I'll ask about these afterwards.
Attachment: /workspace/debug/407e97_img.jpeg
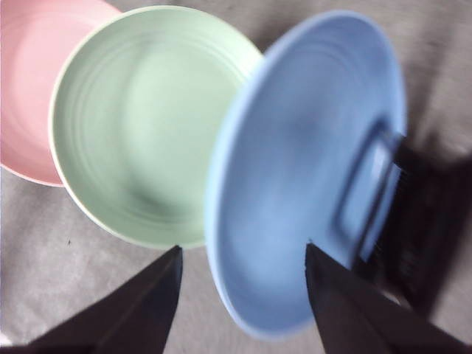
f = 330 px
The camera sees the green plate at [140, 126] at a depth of 296 mm.
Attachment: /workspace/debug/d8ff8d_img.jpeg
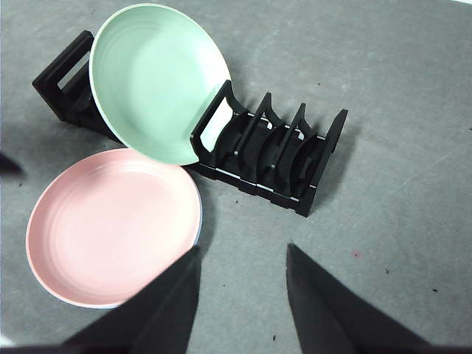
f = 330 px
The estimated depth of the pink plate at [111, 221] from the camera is 422 mm.
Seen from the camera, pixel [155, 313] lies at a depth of 78 mm.
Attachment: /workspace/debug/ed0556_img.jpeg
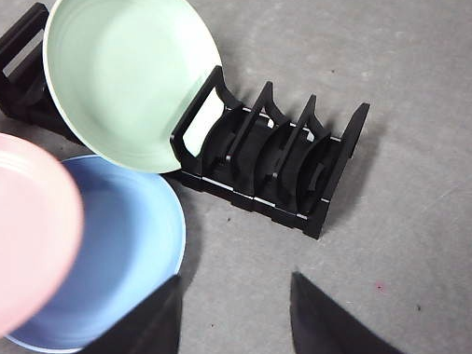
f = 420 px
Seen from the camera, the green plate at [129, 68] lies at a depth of 444 mm.
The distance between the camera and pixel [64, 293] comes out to 394 mm.
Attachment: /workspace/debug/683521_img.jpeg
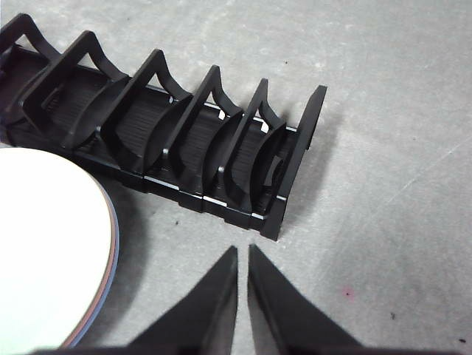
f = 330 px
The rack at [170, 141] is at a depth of 256 mm.
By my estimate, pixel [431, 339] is 255 mm from the camera.
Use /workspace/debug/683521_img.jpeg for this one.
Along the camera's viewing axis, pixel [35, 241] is 289 mm out.
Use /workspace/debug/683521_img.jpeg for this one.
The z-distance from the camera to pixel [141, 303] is 270 mm.
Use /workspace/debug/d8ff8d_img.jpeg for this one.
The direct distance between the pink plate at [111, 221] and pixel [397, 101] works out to 443 mm.
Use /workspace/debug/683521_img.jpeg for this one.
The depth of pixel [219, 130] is 310 mm.
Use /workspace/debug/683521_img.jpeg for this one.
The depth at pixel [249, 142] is 329 mm.
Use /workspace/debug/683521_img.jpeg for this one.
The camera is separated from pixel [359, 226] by 302 mm.
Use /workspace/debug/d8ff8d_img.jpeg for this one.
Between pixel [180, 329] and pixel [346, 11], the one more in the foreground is pixel [180, 329].
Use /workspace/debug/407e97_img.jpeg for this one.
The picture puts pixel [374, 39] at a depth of 207 mm.
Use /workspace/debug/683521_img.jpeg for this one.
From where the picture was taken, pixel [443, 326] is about 259 mm away.
